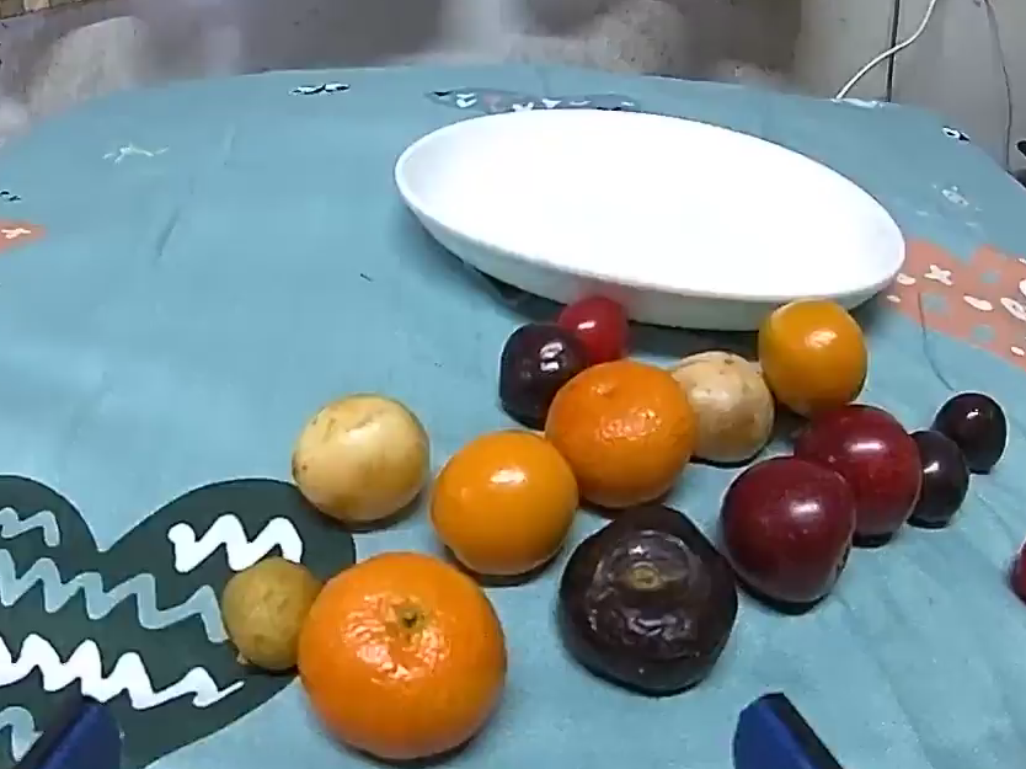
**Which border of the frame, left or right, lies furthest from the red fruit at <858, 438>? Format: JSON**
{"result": "left"}

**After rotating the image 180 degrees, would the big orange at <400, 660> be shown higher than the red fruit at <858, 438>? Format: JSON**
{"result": "yes"}

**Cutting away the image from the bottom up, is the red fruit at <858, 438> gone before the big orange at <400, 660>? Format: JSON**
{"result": "no"}

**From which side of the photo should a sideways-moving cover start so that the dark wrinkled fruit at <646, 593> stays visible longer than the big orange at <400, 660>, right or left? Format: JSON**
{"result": "left"}

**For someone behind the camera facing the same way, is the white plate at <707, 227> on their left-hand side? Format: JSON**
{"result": "no"}

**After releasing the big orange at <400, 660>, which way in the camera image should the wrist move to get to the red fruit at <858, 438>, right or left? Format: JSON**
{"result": "right"}

